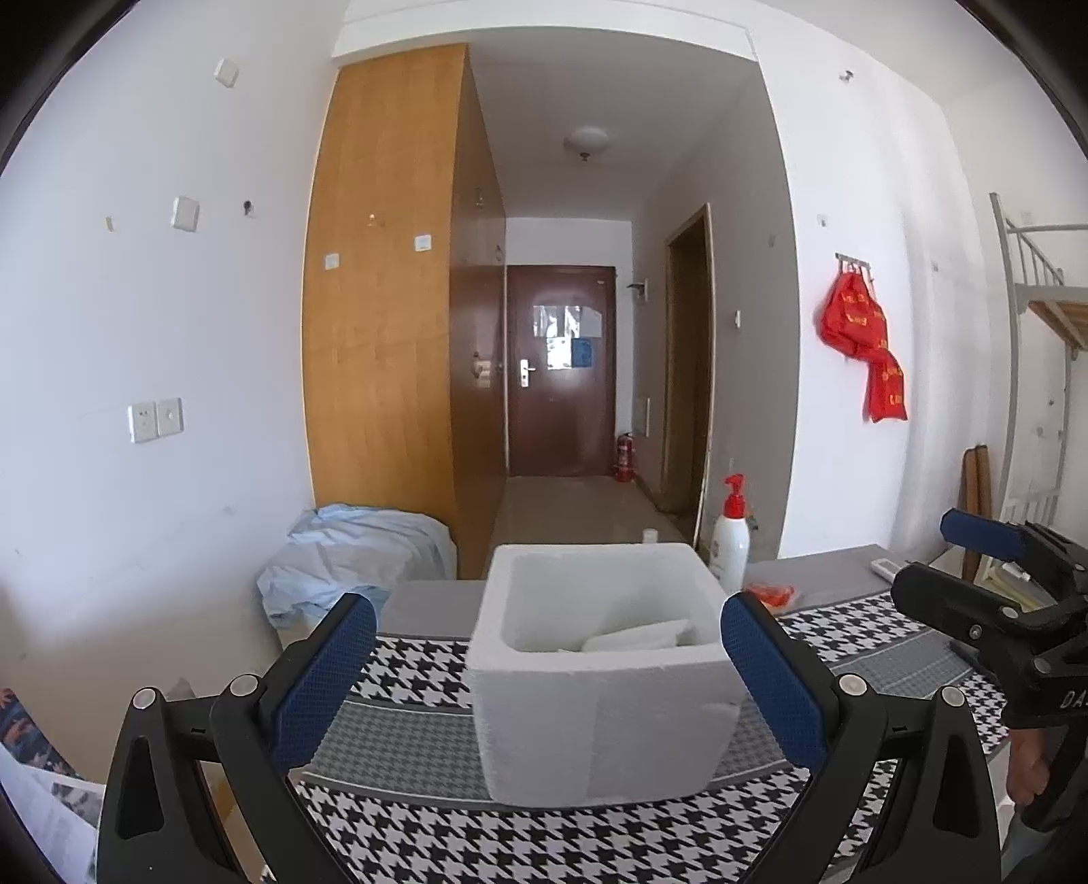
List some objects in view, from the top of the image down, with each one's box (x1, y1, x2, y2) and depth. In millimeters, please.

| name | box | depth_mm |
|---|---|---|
| wooden wardrobe | [302, 44, 505, 578] | 1363 |
| white ceiling lamp | [564, 126, 611, 162] | 1995 |
| brown door | [656, 207, 713, 541] | 2667 |
| brown door | [508, 266, 615, 477] | 3761 |
| red bag | [819, 270, 907, 422] | 1153 |
| red fire extinguisher | [615, 434, 634, 482] | 3879 |
| white pump bottle | [709, 474, 750, 596] | 468 |
| light blue plastic sheet | [257, 504, 456, 629] | 1228 |
| white foam box | [466, 544, 745, 807] | 224 |
| red plastic wrapper | [745, 583, 796, 615] | 507 |

